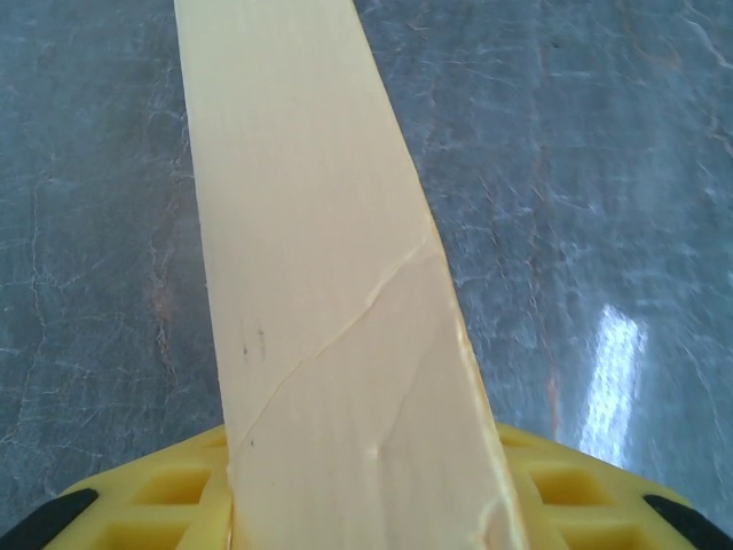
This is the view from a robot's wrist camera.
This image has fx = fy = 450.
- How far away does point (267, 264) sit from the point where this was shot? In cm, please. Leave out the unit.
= 6.9
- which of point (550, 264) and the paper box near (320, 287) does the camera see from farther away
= point (550, 264)
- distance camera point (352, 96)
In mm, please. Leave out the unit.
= 76
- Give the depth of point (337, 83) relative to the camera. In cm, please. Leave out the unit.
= 7.8
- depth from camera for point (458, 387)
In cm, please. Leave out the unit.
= 6.1
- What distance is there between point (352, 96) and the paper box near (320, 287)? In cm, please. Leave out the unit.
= 3.4
